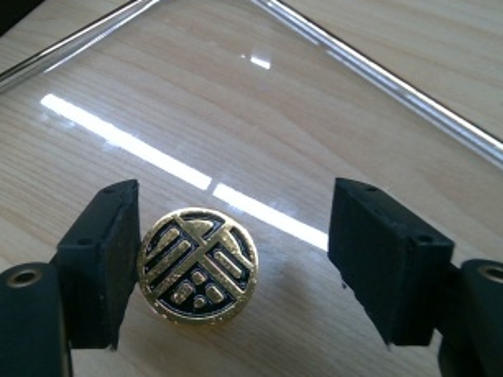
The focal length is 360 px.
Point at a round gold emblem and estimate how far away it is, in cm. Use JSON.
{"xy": [196, 255], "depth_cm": 10.4}
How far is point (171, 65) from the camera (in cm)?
17.0
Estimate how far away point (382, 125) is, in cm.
15.5
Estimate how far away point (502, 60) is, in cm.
17.4
